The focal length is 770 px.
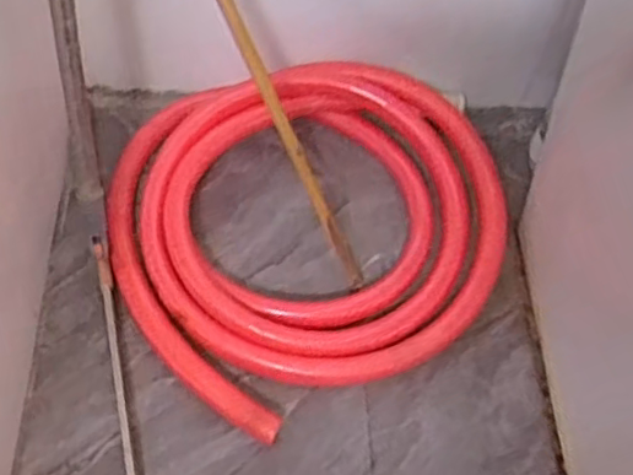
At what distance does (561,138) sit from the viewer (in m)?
0.724

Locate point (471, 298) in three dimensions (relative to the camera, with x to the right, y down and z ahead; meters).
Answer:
(0.148, 0.060, 0.764)

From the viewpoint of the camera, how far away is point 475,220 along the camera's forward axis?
2.663 feet

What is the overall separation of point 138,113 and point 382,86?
0.945ft

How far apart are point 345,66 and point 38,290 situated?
0.406 meters

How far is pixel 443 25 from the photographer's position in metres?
0.917

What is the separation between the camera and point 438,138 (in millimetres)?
838

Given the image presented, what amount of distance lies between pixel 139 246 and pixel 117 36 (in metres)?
0.258

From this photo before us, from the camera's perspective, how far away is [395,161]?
0.852m

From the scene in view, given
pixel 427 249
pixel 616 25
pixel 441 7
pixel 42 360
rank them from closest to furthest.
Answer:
pixel 616 25 → pixel 42 360 → pixel 427 249 → pixel 441 7

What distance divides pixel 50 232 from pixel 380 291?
336 mm

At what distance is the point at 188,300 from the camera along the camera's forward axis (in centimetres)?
70.7

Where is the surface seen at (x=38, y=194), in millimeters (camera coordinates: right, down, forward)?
(-273, -43, 735)

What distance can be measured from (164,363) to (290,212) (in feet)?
0.747

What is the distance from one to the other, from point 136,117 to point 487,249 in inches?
16.90

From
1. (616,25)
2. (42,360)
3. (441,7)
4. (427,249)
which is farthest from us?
(441,7)

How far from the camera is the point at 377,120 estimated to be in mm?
859

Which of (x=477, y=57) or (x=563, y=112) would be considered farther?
(x=477, y=57)

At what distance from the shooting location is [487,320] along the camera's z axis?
2.590 ft

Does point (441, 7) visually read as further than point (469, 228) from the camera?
Yes

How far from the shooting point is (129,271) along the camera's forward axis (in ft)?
2.383

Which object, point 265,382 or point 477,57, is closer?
point 265,382

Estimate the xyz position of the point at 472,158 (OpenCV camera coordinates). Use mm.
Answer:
(159, -80, 829)
